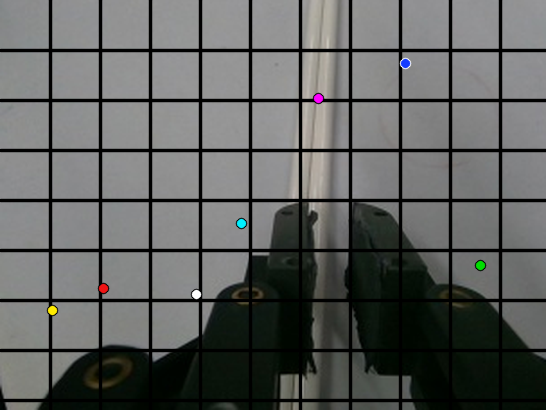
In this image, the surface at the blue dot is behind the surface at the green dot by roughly 2.2 centimeters.
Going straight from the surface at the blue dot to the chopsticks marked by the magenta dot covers 3.3 centimeters.
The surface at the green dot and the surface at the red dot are 12.1 centimeters apart.
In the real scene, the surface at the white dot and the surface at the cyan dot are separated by 2.7 centimeters, point to point.
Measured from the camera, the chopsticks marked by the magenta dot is 13.9 centimeters away.
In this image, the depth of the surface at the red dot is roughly 13.4 centimeters.
